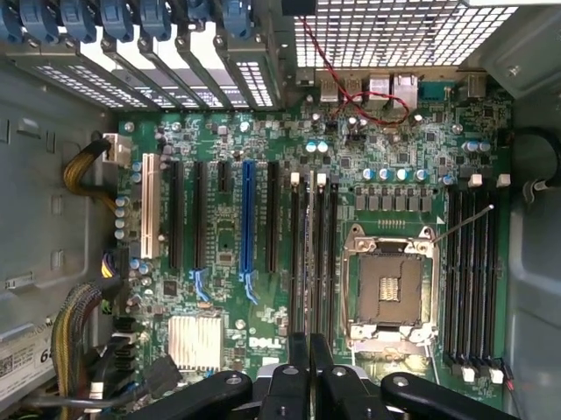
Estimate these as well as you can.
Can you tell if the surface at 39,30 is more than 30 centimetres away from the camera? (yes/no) no
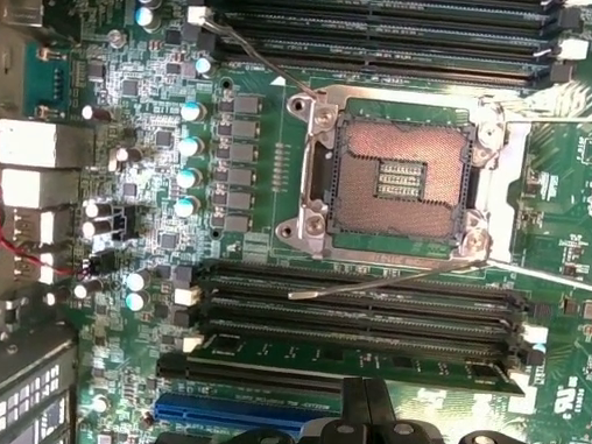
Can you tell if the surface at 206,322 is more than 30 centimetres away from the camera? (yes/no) no
